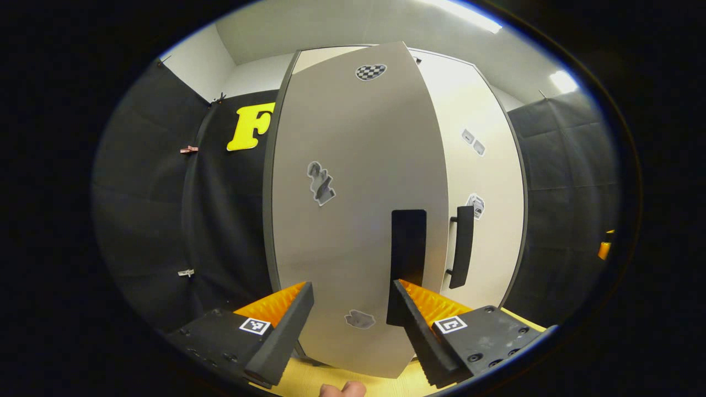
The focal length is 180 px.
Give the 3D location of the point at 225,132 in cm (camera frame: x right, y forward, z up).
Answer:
(-68.2, 69.3, 41.7)

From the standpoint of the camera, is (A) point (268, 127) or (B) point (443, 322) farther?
(A) point (268, 127)

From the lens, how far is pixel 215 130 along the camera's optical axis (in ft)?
2.22

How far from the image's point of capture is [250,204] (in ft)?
2.33

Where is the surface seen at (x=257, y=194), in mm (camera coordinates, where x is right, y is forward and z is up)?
(-435, 720, 29)

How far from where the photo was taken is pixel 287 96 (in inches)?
10.69

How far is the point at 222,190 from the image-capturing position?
0.68 m

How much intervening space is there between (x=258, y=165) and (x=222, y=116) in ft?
1.57

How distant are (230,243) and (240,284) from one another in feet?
0.81

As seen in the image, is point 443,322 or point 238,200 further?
point 238,200

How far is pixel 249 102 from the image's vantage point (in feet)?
2.41

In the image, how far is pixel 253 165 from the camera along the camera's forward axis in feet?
2.38

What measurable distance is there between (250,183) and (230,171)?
138mm

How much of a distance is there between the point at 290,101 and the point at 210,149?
754mm

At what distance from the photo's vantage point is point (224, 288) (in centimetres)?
62.6

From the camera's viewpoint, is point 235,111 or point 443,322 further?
point 235,111

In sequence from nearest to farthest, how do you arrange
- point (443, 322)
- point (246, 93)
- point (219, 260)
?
point (443, 322) → point (219, 260) → point (246, 93)

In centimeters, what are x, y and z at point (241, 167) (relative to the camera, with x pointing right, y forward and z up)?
(-53.4, 71.0, 18.1)

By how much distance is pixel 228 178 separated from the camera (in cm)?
69.1

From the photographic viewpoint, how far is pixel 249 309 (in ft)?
0.26

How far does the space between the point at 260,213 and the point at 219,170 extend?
34.2cm

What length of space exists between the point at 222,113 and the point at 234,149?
0.33 metres

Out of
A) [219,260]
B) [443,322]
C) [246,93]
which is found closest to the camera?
[443,322]
